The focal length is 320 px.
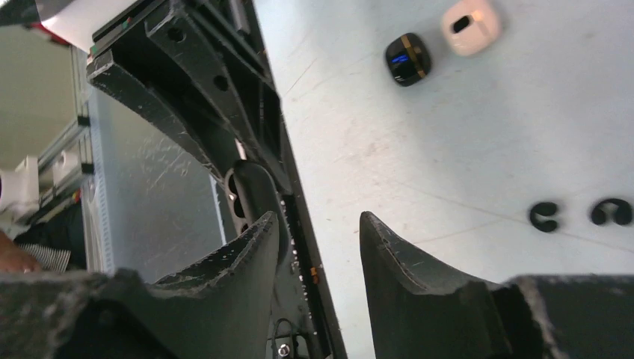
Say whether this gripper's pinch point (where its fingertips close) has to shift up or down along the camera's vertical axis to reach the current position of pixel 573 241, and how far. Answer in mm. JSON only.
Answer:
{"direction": "down", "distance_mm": 34}

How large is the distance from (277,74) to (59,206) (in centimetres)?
78.5

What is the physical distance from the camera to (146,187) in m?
0.612

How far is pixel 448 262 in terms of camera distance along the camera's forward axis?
0.318 metres

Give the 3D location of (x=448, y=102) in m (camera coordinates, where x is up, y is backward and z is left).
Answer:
(0.080, -0.329, -0.132)

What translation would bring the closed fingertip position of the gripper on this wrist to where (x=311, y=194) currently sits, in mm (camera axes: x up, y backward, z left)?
(0, -263, 10)

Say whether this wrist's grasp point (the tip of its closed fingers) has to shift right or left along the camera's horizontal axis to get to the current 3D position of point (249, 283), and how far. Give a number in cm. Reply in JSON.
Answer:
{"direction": "left", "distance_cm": 1.9}

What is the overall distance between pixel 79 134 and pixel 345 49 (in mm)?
744

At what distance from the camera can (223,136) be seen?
23.1 cm

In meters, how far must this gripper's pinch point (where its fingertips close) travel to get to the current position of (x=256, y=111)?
0.098

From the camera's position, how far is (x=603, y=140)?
0.855 ft

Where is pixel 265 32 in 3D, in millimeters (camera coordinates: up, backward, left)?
(219, -477, 81)

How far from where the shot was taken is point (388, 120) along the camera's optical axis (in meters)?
0.363

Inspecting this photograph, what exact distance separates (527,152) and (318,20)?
0.979ft

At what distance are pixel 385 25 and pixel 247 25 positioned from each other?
0.772ft

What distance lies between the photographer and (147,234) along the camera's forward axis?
600 mm

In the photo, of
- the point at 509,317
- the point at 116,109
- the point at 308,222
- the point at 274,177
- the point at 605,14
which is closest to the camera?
the point at 509,317

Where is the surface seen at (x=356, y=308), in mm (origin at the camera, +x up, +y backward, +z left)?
(-147, -368, -42)

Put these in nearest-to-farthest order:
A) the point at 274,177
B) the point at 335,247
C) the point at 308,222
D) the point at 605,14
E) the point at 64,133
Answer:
the point at 274,177 → the point at 605,14 → the point at 335,247 → the point at 308,222 → the point at 64,133

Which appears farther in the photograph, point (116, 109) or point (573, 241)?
point (116, 109)

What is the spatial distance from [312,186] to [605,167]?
288 mm

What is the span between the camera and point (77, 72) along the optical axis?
33.81 inches

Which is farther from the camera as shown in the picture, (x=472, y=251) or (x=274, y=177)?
(x=472, y=251)

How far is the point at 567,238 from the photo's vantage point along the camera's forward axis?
269mm

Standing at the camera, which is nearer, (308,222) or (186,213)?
(308,222)

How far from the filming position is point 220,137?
226mm

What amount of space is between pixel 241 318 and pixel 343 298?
31.7 cm
